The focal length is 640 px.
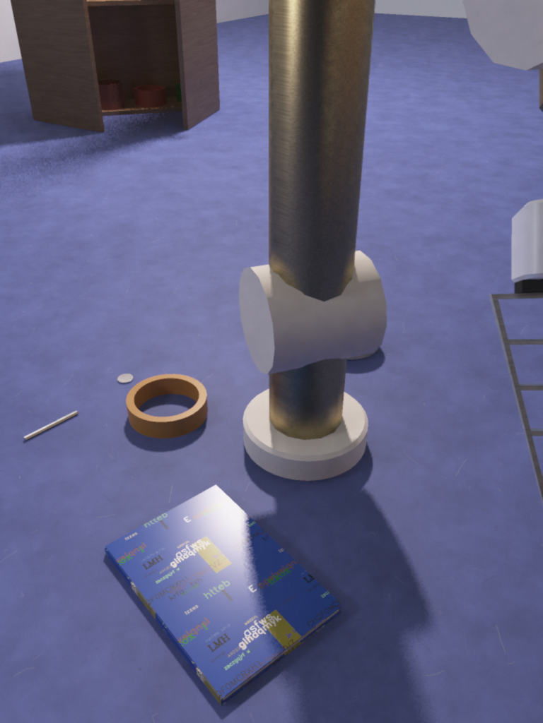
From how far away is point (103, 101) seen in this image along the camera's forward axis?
2007mm

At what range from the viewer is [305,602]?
540 millimetres

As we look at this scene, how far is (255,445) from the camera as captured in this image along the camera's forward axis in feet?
2.22

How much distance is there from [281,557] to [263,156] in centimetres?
128.3

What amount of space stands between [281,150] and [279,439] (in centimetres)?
29.5

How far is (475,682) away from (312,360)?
0.30 m

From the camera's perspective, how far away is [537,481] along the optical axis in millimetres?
307

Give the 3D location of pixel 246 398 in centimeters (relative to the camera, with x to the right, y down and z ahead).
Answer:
(-3.1, 4.6, 79.2)

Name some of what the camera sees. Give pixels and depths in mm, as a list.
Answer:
- coin [125,378]: 823 mm

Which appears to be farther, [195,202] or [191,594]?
[195,202]

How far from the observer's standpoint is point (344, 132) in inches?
19.95

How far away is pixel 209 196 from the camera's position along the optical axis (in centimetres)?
139.8

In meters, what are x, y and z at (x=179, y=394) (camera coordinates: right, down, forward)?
(-0.114, 0.041, 0.798)

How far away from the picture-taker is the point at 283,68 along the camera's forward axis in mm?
489

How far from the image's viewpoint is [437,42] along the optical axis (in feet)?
11.19

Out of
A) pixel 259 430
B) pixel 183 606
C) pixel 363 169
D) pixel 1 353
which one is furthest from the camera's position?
pixel 363 169

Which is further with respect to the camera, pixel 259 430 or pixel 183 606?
pixel 259 430

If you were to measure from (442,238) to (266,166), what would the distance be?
0.56 meters
